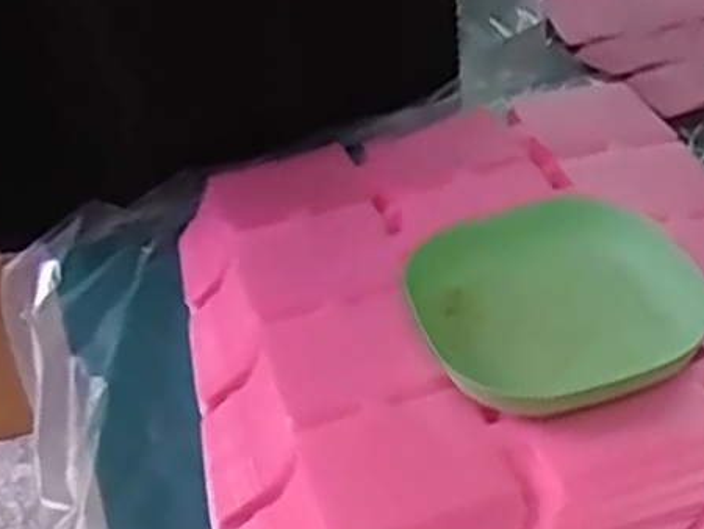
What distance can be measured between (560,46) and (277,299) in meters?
0.41

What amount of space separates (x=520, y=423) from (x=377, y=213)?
0.20m

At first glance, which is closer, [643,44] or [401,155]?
[401,155]

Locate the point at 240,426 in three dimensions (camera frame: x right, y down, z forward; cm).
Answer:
(-5.7, 8.3, 55.0)

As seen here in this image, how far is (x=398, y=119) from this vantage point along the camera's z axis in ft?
2.43

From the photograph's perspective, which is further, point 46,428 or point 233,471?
point 46,428

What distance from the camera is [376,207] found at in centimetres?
66.8

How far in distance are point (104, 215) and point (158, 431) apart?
0.680ft

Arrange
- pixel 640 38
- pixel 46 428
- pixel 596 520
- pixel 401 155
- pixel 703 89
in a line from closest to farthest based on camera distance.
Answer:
pixel 596 520
pixel 46 428
pixel 401 155
pixel 703 89
pixel 640 38

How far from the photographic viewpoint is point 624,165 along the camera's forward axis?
69.3cm

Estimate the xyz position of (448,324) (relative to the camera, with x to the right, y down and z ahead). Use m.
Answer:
(0.052, 0.033, 0.573)

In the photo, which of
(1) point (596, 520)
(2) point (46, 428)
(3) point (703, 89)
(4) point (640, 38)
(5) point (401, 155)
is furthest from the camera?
(4) point (640, 38)

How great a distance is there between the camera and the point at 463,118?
72.2 centimetres

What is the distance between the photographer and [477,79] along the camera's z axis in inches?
31.24

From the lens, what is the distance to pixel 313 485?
501 mm

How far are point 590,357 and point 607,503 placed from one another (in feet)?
0.30

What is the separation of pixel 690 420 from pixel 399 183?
0.856 ft

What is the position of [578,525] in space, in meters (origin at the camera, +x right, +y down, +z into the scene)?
(0.101, 0.117, 0.469)

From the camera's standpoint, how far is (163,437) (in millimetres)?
556

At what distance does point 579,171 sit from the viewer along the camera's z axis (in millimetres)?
695

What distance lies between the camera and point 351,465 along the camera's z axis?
1.636 feet

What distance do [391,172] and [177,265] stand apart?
0.484 ft

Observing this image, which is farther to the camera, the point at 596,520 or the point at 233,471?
the point at 233,471
